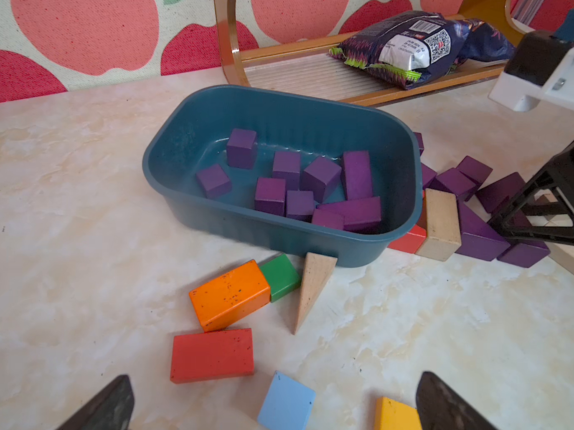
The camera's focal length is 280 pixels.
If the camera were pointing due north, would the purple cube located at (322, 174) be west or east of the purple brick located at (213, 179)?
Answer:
east
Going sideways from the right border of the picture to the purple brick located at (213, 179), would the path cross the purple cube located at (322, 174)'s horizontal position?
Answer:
yes
